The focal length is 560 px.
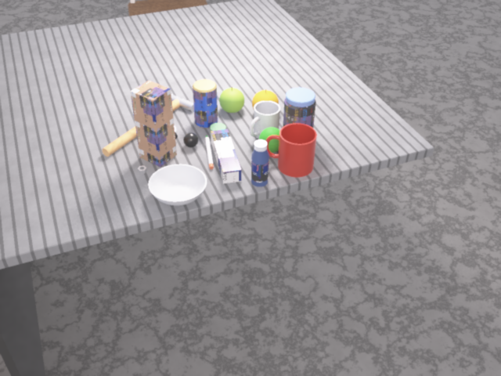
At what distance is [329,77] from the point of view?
1.787 m

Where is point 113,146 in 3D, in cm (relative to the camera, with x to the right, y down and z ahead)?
(-35.8, -10.7, 145.1)

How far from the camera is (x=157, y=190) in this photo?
4.375 ft

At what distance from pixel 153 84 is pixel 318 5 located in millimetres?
3239

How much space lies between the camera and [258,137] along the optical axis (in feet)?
4.992

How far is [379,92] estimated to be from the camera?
330.7 cm

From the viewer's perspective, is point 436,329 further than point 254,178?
Yes

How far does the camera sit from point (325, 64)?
185.0 centimetres

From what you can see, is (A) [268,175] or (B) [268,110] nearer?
(A) [268,175]

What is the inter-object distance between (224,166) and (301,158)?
191 millimetres

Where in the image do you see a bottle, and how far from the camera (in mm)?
[260,164], 1324 mm

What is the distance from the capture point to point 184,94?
5.565 ft

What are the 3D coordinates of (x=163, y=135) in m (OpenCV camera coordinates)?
(-0.217, -0.129, 1.381)

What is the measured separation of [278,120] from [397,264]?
1.061 meters

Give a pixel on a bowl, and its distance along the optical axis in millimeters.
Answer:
[178, 184], 1367 millimeters

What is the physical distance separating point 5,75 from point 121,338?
97.6 cm

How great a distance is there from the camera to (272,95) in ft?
5.145

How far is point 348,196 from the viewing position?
8.505 feet

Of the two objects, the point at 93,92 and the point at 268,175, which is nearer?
the point at 268,175
